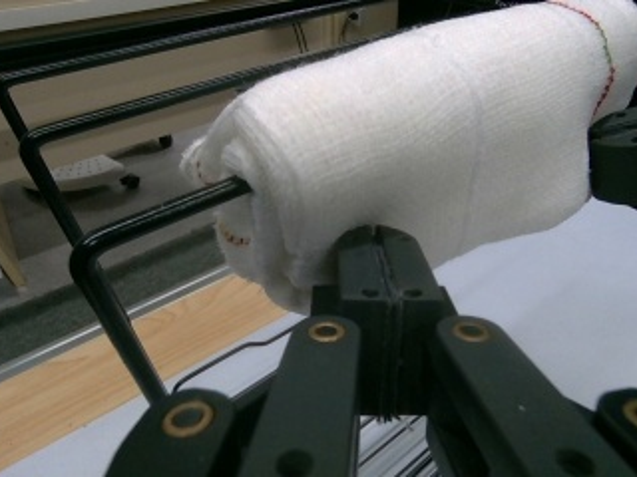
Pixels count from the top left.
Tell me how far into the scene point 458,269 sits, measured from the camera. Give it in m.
0.437 m

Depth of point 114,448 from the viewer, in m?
0.310 m

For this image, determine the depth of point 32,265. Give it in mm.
1379 mm

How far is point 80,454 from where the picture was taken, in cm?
30.6 cm

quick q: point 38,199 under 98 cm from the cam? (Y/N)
N

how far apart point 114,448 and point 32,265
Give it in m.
1.312 m

